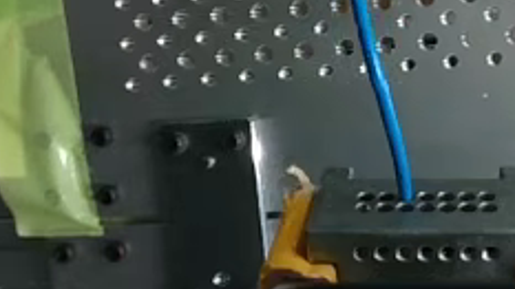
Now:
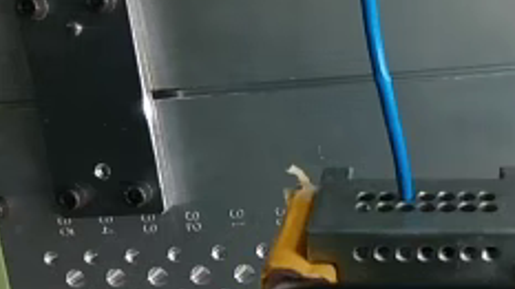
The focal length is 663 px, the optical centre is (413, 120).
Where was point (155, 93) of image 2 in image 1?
[269, 215]
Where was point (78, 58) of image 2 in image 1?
[208, 185]
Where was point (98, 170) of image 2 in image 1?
[217, 278]
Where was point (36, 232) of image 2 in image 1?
out of view
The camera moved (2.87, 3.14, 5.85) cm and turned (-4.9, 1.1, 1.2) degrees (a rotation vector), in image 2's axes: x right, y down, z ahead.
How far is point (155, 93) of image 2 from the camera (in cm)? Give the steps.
In image 1: (269, 215)
Lens distortion: small
Without the rotation = (269, 215) rotated by (4.9, -1.1, -1.2) degrees = (258, 161)
Disparity in x = 258 − 155 = 103 px
Pixels from centre = 258 − 413 = -155 px
Depth = (focal length × move right − pixels from centre × move ahead) / disparity = (663 × 2.87 − (-155) × 5.85) / 103 = (1902.81 − (-906.75)) / 103 = 2809.56 / 103 = 27.3 cm
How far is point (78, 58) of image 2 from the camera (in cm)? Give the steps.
In image 1: (208, 185)
Lens distortion: small
Without the rotation = (208, 185) rotated by (4.9, -1.1, -1.2) degrees = (196, 133)
Disparity in x = 196 − 78 = 118 px
Pixels from centre = 196 − 413 = -217 px
Depth = (focal length × move right − pixels from centre × move ahead) / disparity = (663 × 2.87 − (-217) × 5.85) / 118 = (1902.81 − (-1269.45)) / 118 = 3172.26 / 118 = 26.9 cm
